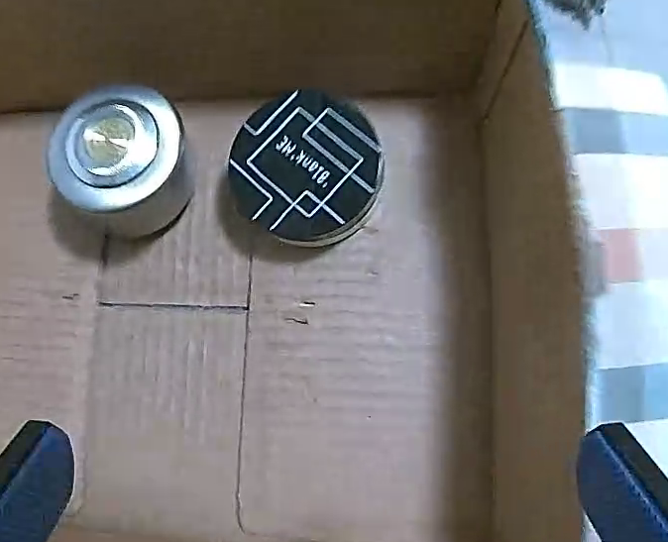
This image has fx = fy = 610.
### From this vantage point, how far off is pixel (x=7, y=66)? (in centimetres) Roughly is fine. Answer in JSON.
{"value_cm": 26}

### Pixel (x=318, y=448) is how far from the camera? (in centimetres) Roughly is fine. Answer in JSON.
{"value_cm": 26}

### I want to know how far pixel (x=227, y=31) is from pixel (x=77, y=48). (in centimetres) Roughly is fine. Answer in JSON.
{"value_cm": 7}

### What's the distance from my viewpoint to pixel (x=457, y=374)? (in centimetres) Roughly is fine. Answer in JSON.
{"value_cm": 26}

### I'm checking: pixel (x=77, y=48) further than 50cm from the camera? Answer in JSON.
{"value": false}

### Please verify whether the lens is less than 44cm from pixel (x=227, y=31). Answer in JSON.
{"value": true}

